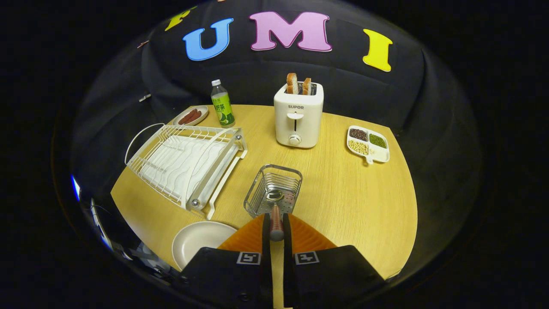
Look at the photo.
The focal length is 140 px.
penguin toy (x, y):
not in view
point [266, 54] depth value:
0.440 metres
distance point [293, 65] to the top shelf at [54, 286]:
top shelf not found
range to point [257, 119]:
0.518 metres
the white dish rack distance from lens:
0.354 metres
